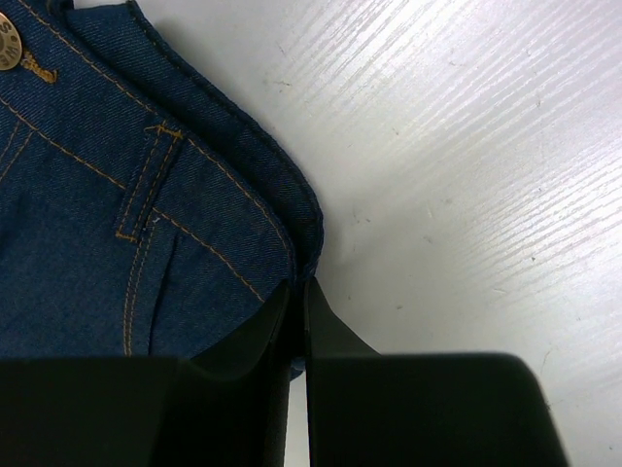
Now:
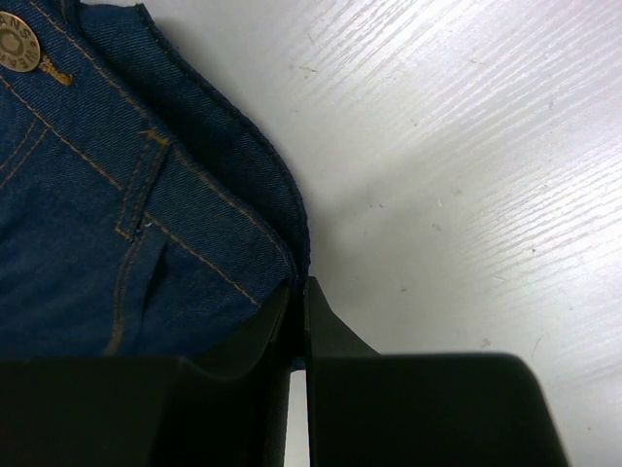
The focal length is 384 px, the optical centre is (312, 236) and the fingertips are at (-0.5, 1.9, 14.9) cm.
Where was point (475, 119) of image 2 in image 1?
[460, 123]
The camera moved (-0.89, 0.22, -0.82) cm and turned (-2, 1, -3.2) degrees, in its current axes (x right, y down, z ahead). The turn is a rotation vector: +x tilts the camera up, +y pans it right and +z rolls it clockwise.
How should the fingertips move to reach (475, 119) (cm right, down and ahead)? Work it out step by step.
Same point in image 1: (460, 123)
Lens distortion: small
Without the rotation = (460, 123) rotated by (2, -1, 3.2) degrees = (460, 117)
Shift in x = 460 - 475 = -15 px
Pixels from centre = 460 - 312 = 148 px
Depth = (focal length * move right - pixels from centre * move ahead) / shift = (384 * (-0.89) - 148 * (-0.82)) / (-15) = (-341.76 - (-121.36)) / (-15) = -220.4 / (-15) = 14.7 cm
Right of the camera = (x - centre x) * depth / focal length = (475 - 312) * 14.7 / 384 = 6.2 cm
Down from the camera = (y - centre y) * depth / focal length = (119 - 236) * 14.7 / 384 = -4.5 cm
From the fingertips = (right, down, depth) - fingertips = (6.2, -4.5, 14.7) - (-0.5, 1.9, 14.9) = (6.7, -6.4, -0.2) cm
Between the fingers? no
